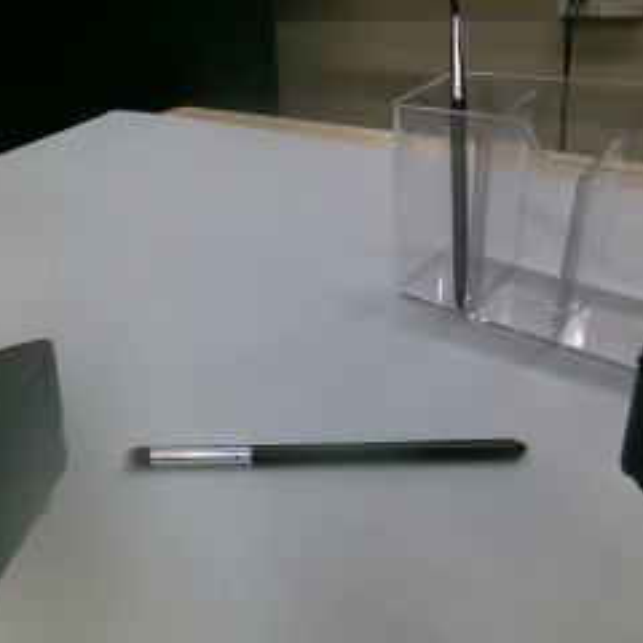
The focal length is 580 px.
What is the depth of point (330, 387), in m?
0.258
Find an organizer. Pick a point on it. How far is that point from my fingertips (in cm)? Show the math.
Where the fingertips would meet: at (334, 353), depth ≈ 11.2 cm
Organizer: at (617, 210), depth ≈ 21.5 cm
Forward = object depth - fingertip depth = 21.5 - 11.2 = 10.3 cm
Right of the fingertips ≈ 11.3 cm
Down from the fingertips ≈ -4.7 cm
Total distance = √(forward² + right² + down²) = √(10.3² + 11.3² + (-4.7)²) = 16.0 cm
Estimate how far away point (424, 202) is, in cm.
27.1
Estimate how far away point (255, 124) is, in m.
0.662
